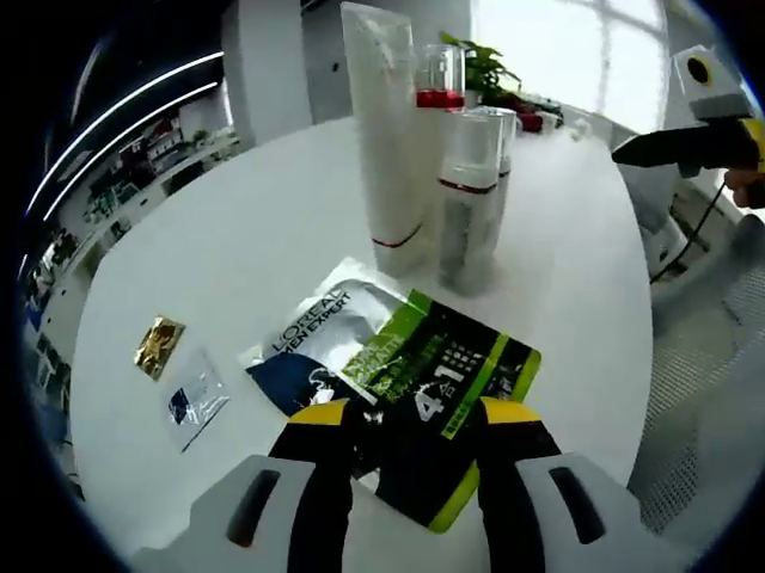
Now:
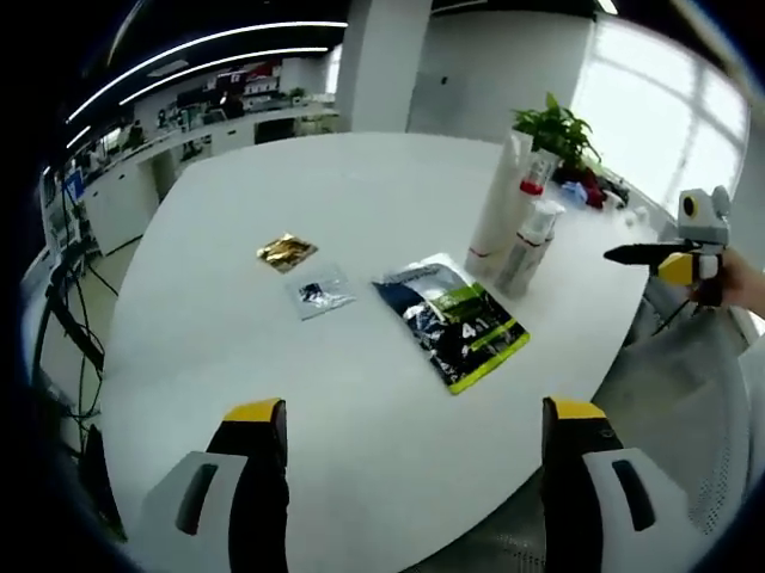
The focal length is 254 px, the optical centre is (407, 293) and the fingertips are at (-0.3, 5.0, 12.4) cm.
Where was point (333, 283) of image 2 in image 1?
[200, 381]
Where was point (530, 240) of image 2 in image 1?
[471, 184]
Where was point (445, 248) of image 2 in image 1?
[348, 252]
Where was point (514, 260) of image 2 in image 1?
[456, 231]
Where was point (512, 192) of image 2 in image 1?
[397, 110]
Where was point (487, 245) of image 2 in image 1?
[396, 223]
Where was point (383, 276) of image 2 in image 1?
[262, 346]
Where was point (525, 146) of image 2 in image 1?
[399, 34]
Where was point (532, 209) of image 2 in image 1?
[452, 126]
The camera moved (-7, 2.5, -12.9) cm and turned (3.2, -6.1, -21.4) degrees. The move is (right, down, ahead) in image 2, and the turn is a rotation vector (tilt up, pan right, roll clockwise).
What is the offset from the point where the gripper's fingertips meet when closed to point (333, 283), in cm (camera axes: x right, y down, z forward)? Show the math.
Same point in image 1: (200, 381)
Lens distortion: too large to triangulate
Estimated depth ≈ 27.4 cm
Right of the camera ≈ -8.2 cm
Down from the camera ≈ -1.1 cm
Offset = (right, down, depth) - fingertips = (-8.2, -1.1, 27.4) - (-0.3, 5.0, 12.4) = (-7.9, -6.1, 15.0) cm
Would closing now pinch that exact spot? no
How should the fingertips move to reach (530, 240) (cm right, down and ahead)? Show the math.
Same point in image 1: (471, 184)
Lens distortion: small
Corrected for the turn = (471, 184) rotated by (-3.2, 6.1, 21.4) degrees = (533, 232)
Disparity in y = 232 - 240 = -8 px, too small to triangulate
Estimated depth ≈ 24.3 cm
Right of the camera ≈ 13.1 cm
Down from the camera ≈ -5.7 cm
Offset = (right, down, depth) - fingertips = (13.1, -5.7, 24.3) - (-0.3, 5.0, 12.4) = (13.4, -10.7, 11.9) cm
Would closing now pinch that exact spot? no
